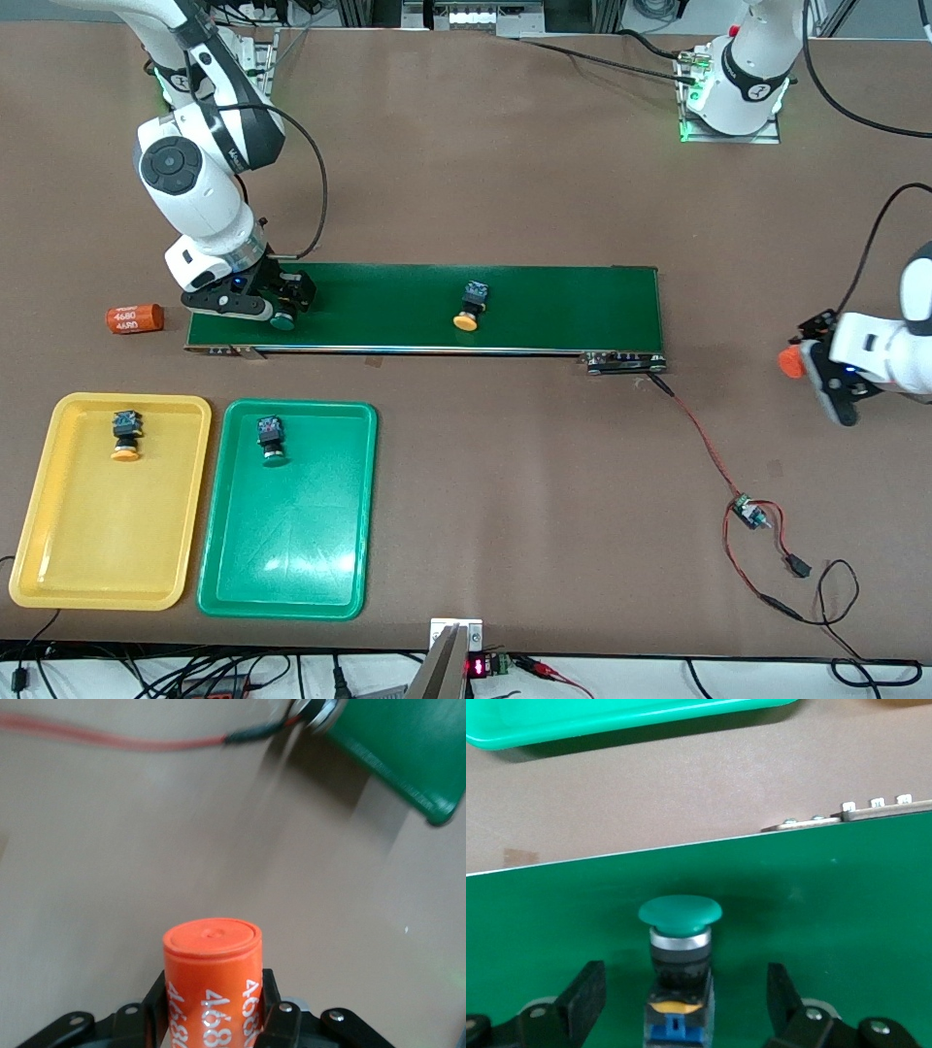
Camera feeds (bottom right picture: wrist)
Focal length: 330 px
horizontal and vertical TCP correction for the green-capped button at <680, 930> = Left 0.00 meters, then up 0.03 meters
